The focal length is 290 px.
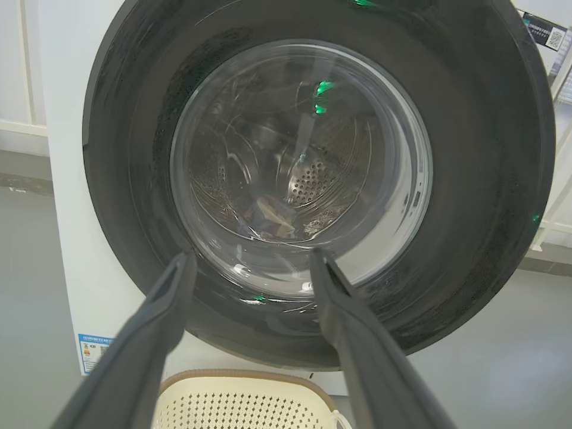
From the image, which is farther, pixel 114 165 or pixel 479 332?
pixel 479 332

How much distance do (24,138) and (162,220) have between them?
1005 mm

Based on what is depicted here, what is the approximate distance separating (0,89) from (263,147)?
3.387 ft

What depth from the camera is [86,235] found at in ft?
1.177

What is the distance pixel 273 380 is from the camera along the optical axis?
461 mm

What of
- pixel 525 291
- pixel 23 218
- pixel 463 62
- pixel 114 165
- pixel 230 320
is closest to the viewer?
pixel 463 62

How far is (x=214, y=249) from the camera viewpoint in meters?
0.392

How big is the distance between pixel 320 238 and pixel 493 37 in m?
0.288

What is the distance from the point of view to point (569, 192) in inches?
43.01

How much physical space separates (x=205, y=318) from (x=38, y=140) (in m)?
1.049

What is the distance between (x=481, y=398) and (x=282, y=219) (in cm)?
64.9

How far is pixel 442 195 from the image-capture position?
308 mm

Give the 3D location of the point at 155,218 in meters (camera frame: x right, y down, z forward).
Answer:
(-0.159, 0.006, 0.345)

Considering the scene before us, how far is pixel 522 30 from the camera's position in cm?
21.9

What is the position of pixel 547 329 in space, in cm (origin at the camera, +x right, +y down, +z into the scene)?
(83.8, 36.9, 97.2)

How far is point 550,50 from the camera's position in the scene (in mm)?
343

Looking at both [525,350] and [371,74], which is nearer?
[371,74]

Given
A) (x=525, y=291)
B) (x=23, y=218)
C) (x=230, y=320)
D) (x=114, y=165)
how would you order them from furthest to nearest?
(x=525, y=291) → (x=23, y=218) → (x=230, y=320) → (x=114, y=165)

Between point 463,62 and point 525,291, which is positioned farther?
point 525,291

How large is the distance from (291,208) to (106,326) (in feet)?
1.125

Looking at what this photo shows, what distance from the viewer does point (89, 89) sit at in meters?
0.269

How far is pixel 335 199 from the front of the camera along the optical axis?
0.411 m

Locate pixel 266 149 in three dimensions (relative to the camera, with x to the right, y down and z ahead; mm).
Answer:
(-26, -84, 374)
